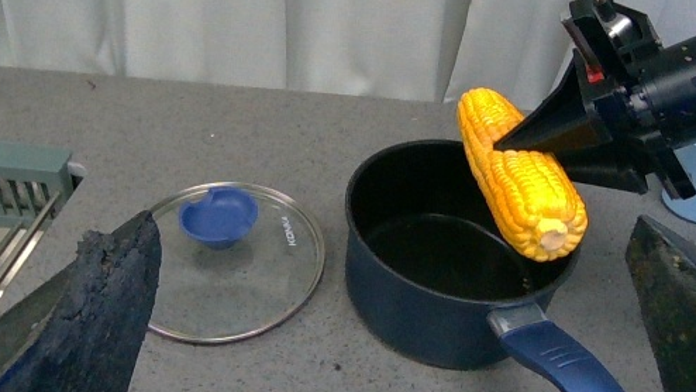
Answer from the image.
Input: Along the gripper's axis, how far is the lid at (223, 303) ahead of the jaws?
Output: Something like 9.1 inches.
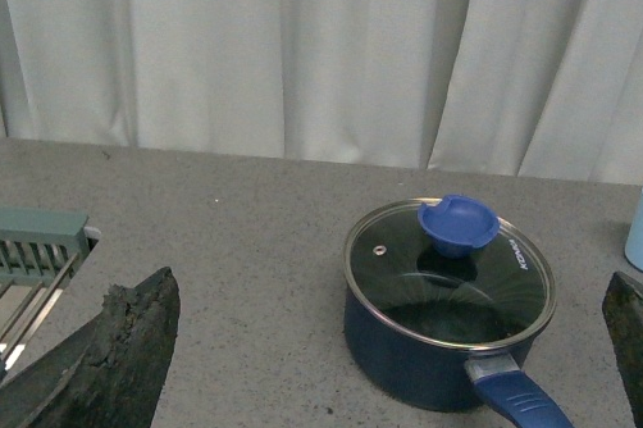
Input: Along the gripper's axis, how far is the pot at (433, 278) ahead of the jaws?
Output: Something like 9.7 inches.
